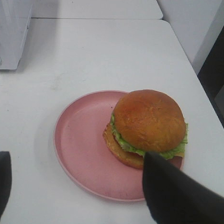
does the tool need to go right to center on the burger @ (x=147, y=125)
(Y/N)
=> Y.
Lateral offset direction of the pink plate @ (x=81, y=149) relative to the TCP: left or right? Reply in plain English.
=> Hmm, right.
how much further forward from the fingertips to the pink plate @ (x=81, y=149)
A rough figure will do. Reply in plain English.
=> Roughly 243 millimetres ahead of the tips.
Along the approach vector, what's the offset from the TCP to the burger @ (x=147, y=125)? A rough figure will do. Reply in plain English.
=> 181 millimetres from the fingertips.
